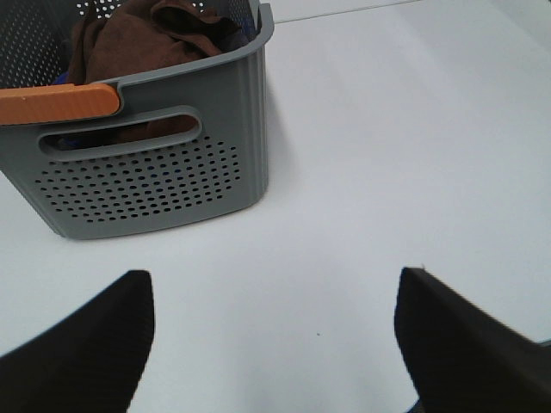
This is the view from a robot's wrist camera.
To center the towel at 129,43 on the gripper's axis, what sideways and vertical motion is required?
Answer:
5.5 inches left, 2.2 inches up
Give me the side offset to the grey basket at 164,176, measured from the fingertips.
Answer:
3.6 inches left
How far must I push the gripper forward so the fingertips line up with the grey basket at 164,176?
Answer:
9.8 inches
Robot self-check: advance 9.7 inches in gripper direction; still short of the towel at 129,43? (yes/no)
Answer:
yes
